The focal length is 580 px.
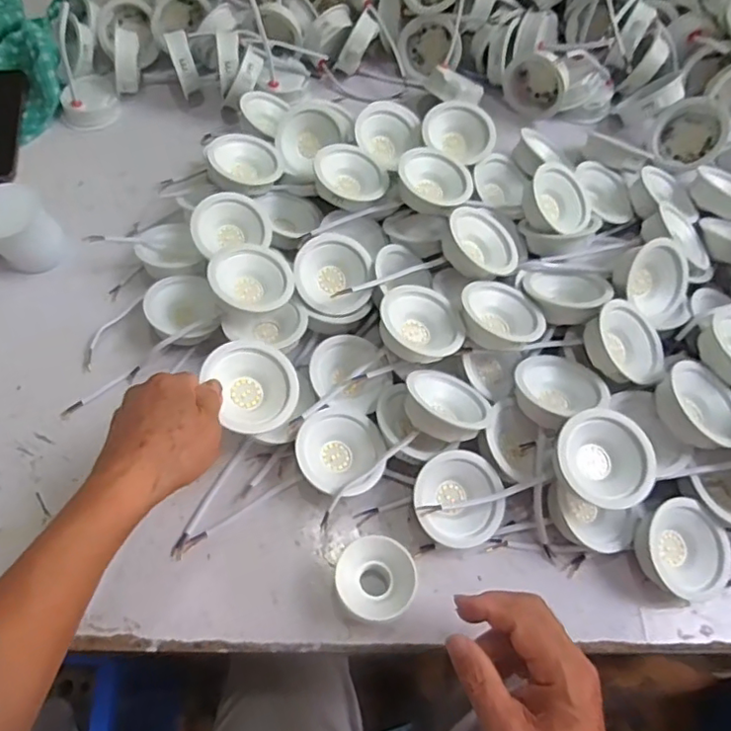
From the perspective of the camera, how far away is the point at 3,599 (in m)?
0.261

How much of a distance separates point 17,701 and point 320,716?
333 mm

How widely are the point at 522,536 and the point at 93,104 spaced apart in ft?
2.076

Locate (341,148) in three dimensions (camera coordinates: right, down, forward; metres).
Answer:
(-0.025, -0.207, 0.564)

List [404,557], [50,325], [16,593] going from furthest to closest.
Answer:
[50,325]
[404,557]
[16,593]

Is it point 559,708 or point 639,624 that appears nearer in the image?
point 559,708

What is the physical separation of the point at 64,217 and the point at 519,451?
512mm

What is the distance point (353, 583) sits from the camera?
40.5cm

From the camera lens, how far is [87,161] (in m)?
0.633

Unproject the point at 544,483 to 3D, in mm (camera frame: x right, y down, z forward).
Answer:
(134, 90, 450)

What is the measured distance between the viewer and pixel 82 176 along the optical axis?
62.3cm

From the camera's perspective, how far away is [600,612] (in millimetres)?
443

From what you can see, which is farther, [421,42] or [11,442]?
[421,42]

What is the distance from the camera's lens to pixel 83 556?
291 mm

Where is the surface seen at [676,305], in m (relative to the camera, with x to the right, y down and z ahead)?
(0.270, -0.051, 0.537)

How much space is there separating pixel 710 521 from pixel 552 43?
0.537m

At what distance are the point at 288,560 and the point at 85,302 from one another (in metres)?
0.315

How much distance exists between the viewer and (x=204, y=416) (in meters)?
0.356

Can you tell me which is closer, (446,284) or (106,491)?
(106,491)

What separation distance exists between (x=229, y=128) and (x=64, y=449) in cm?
39.2

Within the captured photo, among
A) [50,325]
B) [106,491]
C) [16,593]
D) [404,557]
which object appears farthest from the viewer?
[50,325]

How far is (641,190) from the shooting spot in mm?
596

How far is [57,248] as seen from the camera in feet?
1.841
